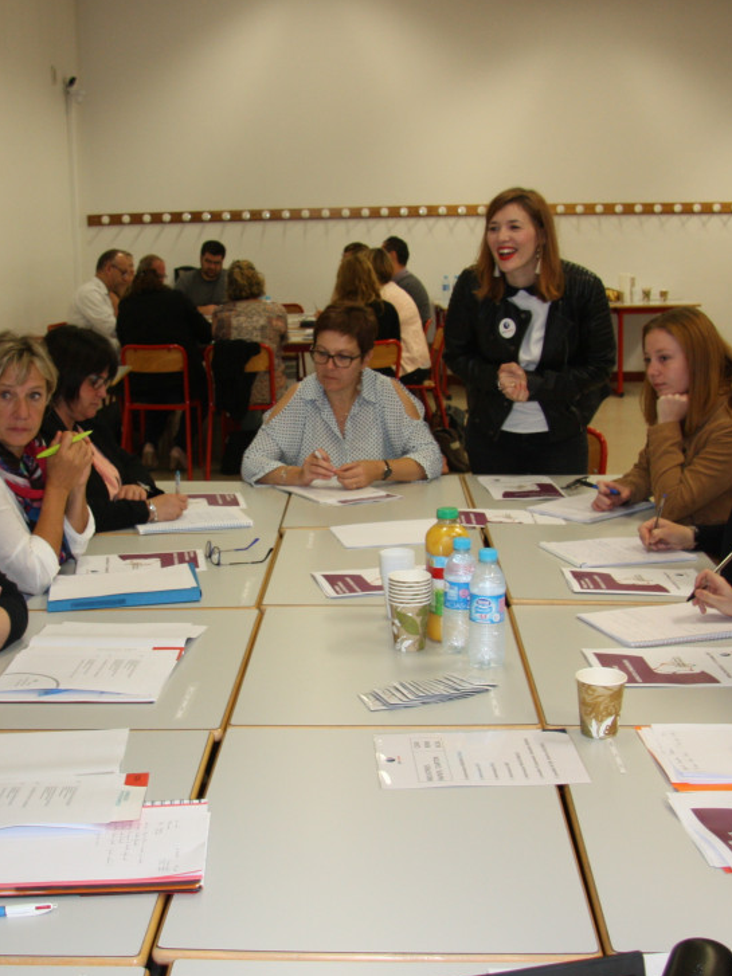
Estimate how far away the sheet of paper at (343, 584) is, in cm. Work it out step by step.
Opposite edges: (318, 585), (383, 582)
True size ≈ 16.1 cm
Size in the image = √((383 - 318)² + (585 - 582)²) = 65 px
Focal length ≈ 1130 px
Distance from the camera = focal length · true size / size in the image = 1130 · 16.1 / 65 = 279.9 cm
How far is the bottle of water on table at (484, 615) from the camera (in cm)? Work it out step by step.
Opposite edges: (490, 547), (485, 668)
True size ≈ 23.7 cm
Size in the image = √((490 - 485)² + (668 - 547)²) = 121 px
Distance from the camera = focal length · true size / size in the image = 1130 · 23.7 / 121 = 221.3 cm
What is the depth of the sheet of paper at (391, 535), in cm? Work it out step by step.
Opposite edges: (331, 530), (437, 522)
True size ≈ 30.8 cm
Size in the image = √((437 - 331)² + (530 - 522)²) = 106 px
Distance from the camera = focal length · true size / size in the image = 1130 · 30.8 / 106 = 328.3 cm
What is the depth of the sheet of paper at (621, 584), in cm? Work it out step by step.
Opposite edges: (565, 578), (695, 582)
True size ≈ 32.1 cm
Size in the image = √((695 - 565)² + (582 - 578)²) = 130 px
Distance from the camera = focal length · true size / size in the image = 1130 · 32.1 / 130 = 279.0 cm
